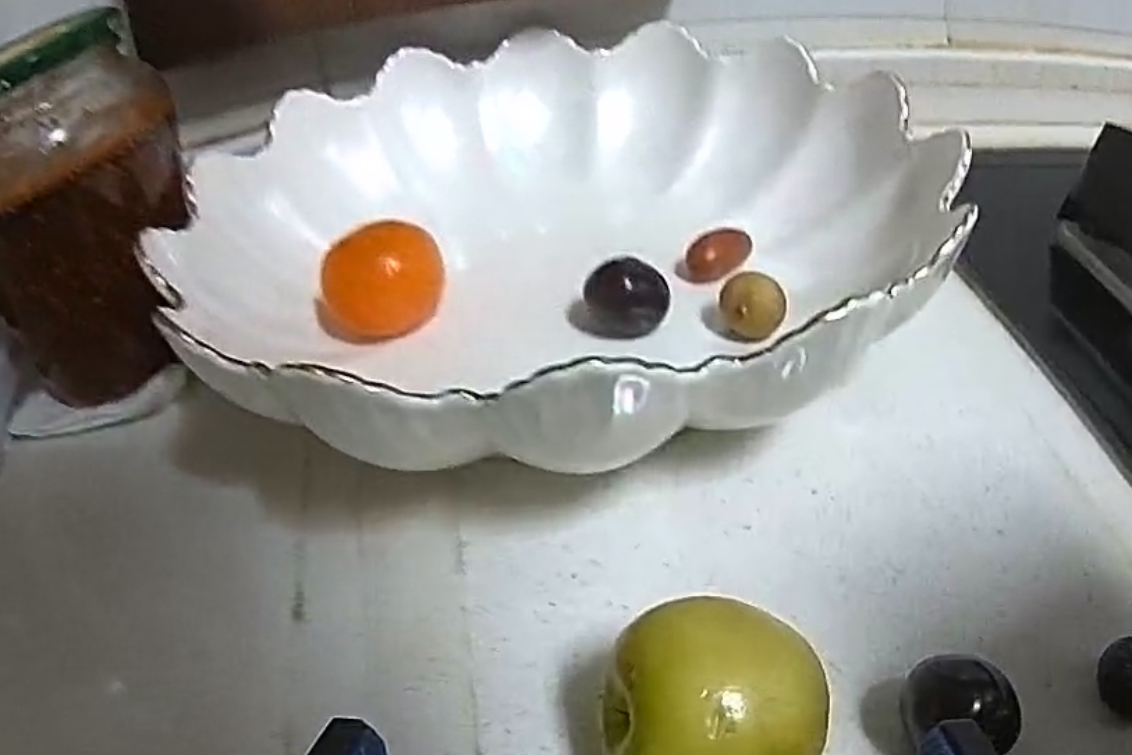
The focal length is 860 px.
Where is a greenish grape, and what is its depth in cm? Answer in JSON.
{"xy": [753, 305], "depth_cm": 27.3}
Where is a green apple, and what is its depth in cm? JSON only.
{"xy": [716, 711], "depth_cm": 15.3}
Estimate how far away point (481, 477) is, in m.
0.258
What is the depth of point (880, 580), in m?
0.224
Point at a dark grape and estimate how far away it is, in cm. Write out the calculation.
Position in the image: (628, 293)
Opposite edges: (582, 298), (670, 298)
Apparent span = 670 − 582 = 88 px
Physical span ≈ 2.9 cm
Distance from the camera = focal length × physical span ÷ apparent span = 860 × 2.9 ÷ 88 = 28.3 cm
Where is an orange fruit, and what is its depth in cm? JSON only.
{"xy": [379, 280], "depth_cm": 27.9}
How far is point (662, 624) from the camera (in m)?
0.165
